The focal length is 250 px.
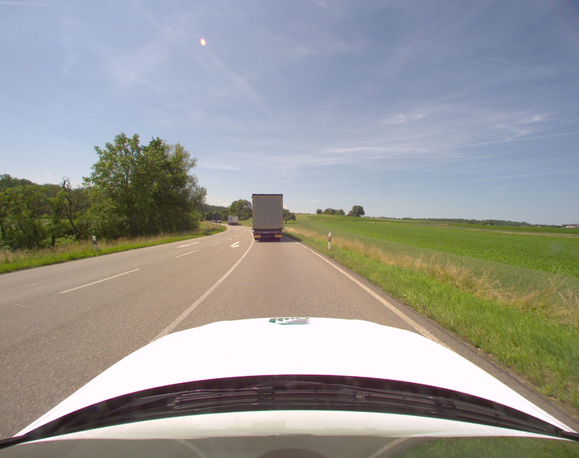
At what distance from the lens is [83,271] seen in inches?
328

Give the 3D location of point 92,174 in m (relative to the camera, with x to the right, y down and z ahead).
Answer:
(-20.97, -5.66, 26.03)

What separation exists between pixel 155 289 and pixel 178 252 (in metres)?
7.96

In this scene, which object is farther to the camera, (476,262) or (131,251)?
(476,262)

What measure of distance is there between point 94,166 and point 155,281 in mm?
27579

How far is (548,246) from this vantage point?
1274 inches

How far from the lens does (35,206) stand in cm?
1799

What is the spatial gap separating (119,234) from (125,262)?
18047mm

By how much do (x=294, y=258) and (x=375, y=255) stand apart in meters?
3.51

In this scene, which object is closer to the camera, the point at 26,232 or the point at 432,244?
the point at 26,232

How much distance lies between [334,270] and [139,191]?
29456 mm

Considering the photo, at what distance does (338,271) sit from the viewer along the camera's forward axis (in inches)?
312

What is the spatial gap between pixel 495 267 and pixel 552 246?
27.1m

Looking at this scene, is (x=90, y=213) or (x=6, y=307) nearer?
(x=6, y=307)

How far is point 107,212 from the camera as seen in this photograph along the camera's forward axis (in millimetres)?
23550

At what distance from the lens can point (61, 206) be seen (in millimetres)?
17897

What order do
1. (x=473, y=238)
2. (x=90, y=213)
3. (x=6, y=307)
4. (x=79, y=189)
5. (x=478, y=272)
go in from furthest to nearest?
(x=473, y=238), (x=90, y=213), (x=79, y=189), (x=478, y=272), (x=6, y=307)

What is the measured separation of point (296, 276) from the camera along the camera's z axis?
23.9 ft

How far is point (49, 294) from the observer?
5.53 meters

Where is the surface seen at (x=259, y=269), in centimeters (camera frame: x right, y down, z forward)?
(-103, 134, 840)

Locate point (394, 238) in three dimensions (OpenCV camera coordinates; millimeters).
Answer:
(17070, 1554, 40855)

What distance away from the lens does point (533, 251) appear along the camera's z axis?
26562 mm

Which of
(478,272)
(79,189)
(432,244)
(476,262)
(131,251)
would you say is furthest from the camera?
(432,244)
